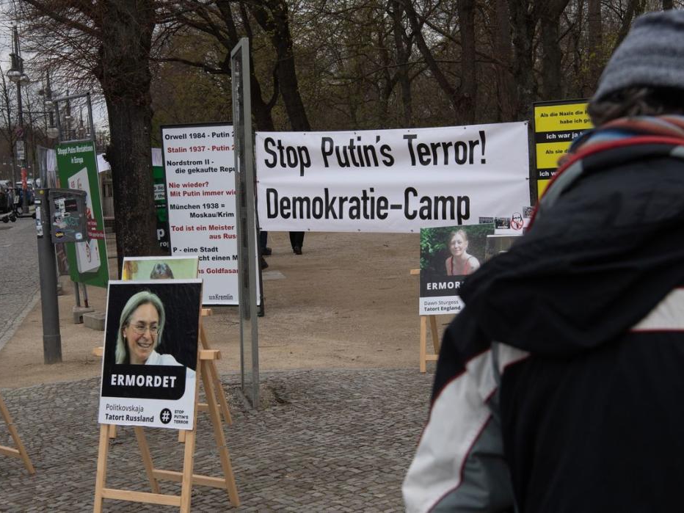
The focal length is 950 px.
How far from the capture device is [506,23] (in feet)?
67.7

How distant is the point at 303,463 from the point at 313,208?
4.97 m

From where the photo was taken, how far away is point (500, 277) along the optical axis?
4.69 ft

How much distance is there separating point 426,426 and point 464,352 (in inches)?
6.9

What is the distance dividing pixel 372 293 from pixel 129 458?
334 inches

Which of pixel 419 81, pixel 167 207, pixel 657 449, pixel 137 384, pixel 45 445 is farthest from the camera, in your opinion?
pixel 419 81

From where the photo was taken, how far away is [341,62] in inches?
1065

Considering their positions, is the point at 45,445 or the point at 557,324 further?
the point at 45,445

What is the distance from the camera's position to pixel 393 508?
5.11 metres

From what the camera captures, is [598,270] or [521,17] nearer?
[598,270]

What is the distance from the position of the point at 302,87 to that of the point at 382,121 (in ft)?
15.2

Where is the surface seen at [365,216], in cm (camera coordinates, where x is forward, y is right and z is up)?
(1044, 26, 45)

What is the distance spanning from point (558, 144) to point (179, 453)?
17.9 feet

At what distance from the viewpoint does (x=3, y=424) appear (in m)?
7.59

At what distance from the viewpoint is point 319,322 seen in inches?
477

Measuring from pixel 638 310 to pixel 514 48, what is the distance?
16123mm

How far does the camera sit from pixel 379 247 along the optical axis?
22997 millimetres

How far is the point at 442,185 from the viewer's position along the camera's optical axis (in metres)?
10.1

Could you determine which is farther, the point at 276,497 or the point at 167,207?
the point at 167,207

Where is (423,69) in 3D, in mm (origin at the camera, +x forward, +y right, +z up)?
(26396, 2268, 5234)

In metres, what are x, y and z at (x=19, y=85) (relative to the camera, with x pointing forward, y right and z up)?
(34.37, -11.52, 6.11)

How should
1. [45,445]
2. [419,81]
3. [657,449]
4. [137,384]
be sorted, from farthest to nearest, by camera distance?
[419,81]
[45,445]
[137,384]
[657,449]

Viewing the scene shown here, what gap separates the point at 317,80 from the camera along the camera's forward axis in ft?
88.5
